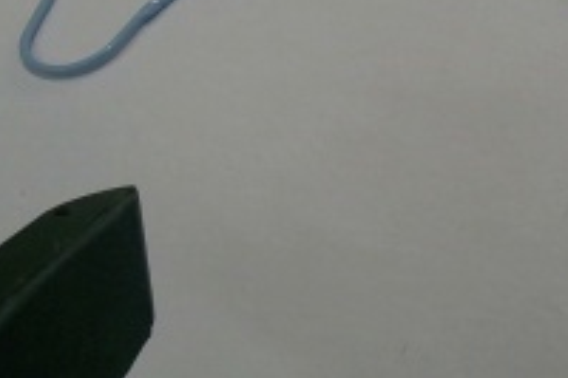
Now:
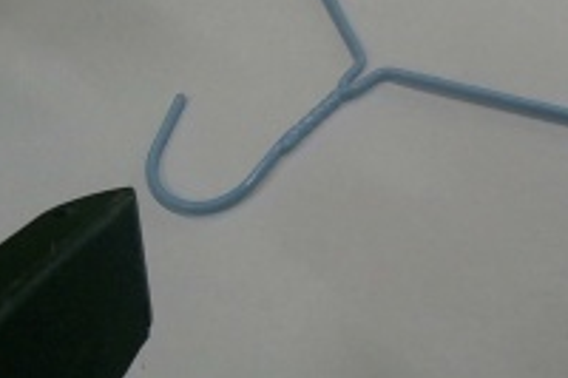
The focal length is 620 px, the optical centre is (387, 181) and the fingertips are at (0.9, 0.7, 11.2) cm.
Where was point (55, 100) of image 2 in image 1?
out of view
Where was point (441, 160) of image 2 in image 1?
[284, 10]
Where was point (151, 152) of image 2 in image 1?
[23, 37]
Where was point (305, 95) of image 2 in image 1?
out of view
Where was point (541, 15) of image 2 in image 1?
out of view
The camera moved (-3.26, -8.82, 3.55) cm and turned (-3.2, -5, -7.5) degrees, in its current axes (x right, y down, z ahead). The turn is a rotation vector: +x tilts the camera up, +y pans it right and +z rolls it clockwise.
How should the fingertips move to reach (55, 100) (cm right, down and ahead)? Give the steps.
In image 1: out of view, so can't triangulate
Depth ≈ 26.9 cm
Right of the camera ≈ -14.6 cm
Down from the camera ≈ -3.5 cm
From the fingertips = (right, down, depth) - fingertips = (-14.6, -3.5, 26.9) - (0.9, 0.7, 11.2) = (-15.5, -4.2, 15.7) cm
Between the fingers? no
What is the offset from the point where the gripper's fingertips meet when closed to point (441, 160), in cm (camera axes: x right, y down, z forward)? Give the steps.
In image 1: (284, 10)
Lens distortion: small
Without the rotation = (284, 10) rotated by (3.2, 5, 7.5) degrees = (363, -35)
Disparity in y = -35 - 160 = -195 px
Pixels from centre = -35 - 181 = -216 px
Depth = (focal length × move down - pixels from centre × move ahead) / disparity = (620 × (-8.82) - (-216) × 3.55) / (-195) = (-5468.4 - (-766.8)) / (-195) = -4701.6 / (-195) = 24.1 cm
Right of the camera = (x - centre x) × depth / focal length = (441 - 387) × 24.1 / 620 = 2.1 cm
Down from the camera = (y - centre y) × depth / focal length = (160 - 181) × 24.1 / 620 = -0.8 cm
From the fingertips = (right, down, depth) - fingertips = (2.1, -0.8, 24.1) - (0.9, 0.7, 11.2) = (1.2, -1.5, 12.9) cm
Between the fingers? no
